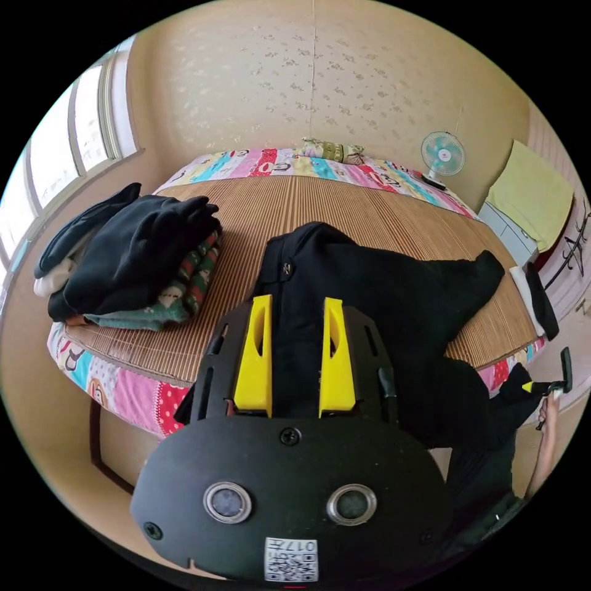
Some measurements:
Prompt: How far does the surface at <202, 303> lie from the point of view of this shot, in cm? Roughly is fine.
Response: 30

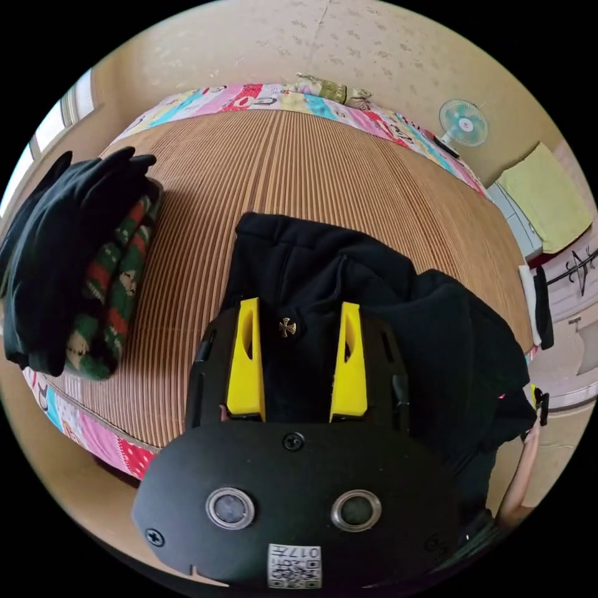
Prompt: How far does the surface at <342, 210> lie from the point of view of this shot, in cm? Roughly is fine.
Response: 26

